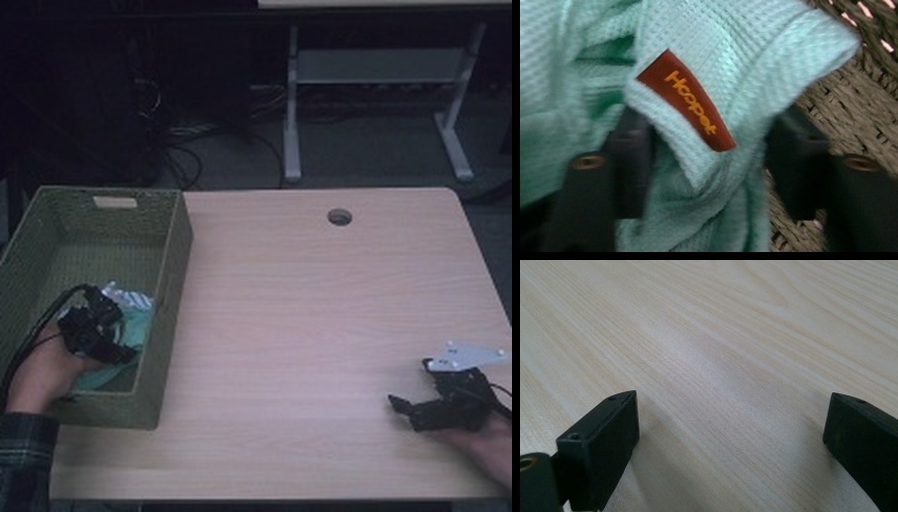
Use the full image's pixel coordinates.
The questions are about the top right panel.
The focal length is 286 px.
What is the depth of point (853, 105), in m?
0.122
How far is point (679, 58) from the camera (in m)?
0.092
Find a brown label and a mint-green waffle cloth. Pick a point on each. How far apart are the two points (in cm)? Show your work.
Brown label: pixel (687, 101), depth ≈ 9.0 cm
Mint-green waffle cloth: pixel (717, 12), depth ≈ 9.4 cm
Difference in the image plane ≈ 3.1 cm
Depth difference = 9.4 - 9.0 = 0.4 cm
Distance = √(difference in the image plane² + depth difference²) = √(3.1² + 0.4²) = 3.1 cm
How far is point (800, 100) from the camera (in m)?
0.123
